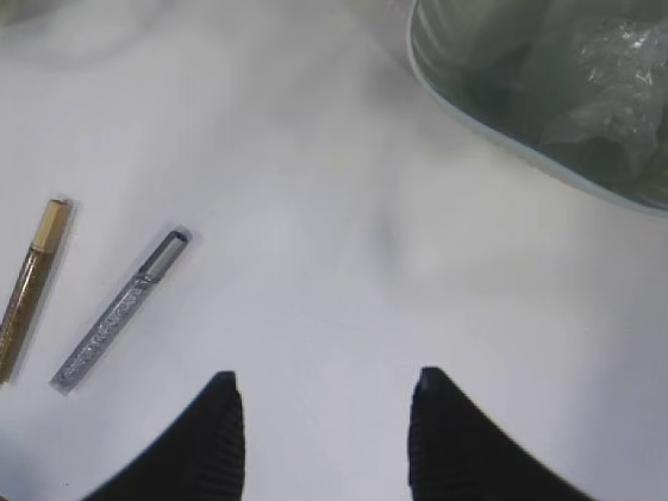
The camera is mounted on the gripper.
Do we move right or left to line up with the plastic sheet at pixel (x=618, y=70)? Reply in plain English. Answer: Should be right.
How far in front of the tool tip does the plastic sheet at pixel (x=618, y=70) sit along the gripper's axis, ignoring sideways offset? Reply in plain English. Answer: That'd be 17.3 cm.
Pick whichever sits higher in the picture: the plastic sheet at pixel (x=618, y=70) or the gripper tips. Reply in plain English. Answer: The plastic sheet at pixel (x=618, y=70) is higher in the picture.
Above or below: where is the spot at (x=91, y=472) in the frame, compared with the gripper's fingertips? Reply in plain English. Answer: The spot at (x=91, y=472) appears below the gripper's fingertips in the frame.
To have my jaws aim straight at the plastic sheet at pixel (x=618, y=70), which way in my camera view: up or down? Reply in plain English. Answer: Direction: up.
